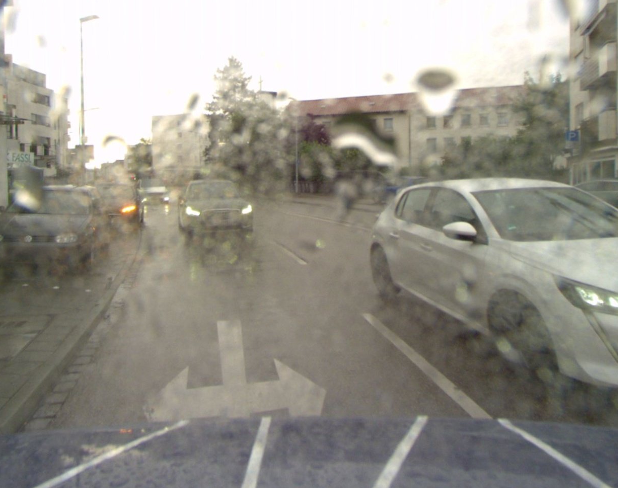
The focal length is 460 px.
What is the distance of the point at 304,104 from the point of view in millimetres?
60740

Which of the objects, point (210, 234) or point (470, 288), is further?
point (210, 234)

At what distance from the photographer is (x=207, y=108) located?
56369mm

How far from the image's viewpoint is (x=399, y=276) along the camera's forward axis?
5268 mm

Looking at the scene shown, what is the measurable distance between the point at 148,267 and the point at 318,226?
690 cm

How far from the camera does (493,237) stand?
13.2 ft

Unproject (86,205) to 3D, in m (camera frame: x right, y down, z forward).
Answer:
(-4.27, -0.74, 8.47)

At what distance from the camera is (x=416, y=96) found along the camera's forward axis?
2260 inches

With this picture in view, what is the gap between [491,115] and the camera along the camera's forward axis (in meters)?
52.6

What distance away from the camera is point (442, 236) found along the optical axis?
185 inches

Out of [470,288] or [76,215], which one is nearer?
[470,288]

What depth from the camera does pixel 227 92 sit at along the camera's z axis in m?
53.8

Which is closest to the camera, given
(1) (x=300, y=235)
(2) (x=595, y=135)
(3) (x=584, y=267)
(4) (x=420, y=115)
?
(3) (x=584, y=267)

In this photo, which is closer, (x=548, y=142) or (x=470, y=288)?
(x=470, y=288)

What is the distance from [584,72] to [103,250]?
78.7ft

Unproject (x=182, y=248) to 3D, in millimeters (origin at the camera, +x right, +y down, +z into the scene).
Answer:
(-3095, 79, 11039)

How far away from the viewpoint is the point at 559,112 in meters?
33.7

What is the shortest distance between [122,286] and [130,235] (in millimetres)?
6143

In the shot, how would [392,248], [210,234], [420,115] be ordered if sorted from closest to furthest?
1. [392,248]
2. [210,234]
3. [420,115]

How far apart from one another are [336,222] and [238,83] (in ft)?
156

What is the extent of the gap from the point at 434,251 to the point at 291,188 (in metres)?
38.9

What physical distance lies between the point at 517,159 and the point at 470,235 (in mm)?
33324

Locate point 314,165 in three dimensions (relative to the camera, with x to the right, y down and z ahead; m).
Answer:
(0.30, -7.07, 41.08)
